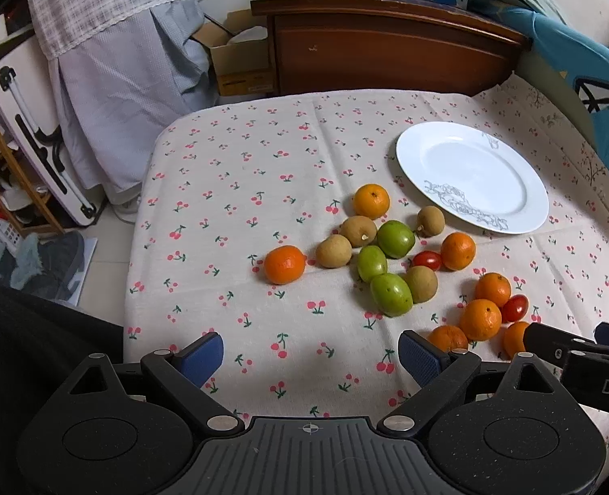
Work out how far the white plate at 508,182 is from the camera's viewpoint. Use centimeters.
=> 30.7 cm.
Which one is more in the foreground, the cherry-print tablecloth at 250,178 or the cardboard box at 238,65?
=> Looks like the cherry-print tablecloth.
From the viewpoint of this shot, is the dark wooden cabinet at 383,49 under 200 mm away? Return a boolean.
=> false
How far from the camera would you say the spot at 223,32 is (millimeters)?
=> It's 661 mm away.
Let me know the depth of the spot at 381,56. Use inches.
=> Close to 16.9 in.
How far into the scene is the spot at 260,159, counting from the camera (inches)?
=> That's 13.5 in.
